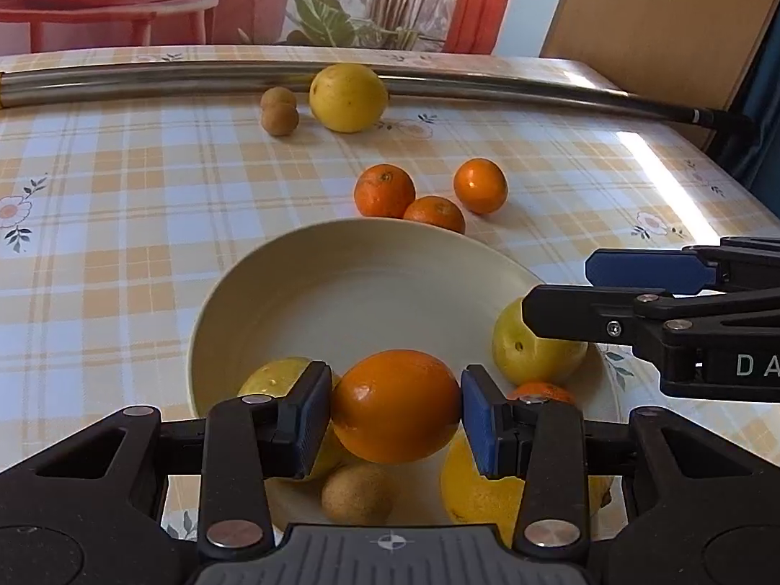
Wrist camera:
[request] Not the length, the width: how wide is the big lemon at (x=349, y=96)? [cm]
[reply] 6.0
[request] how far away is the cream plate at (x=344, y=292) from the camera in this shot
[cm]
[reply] 28.3
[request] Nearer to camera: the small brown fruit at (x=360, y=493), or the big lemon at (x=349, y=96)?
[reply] small brown fruit
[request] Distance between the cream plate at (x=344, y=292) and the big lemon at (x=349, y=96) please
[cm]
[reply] 17.0
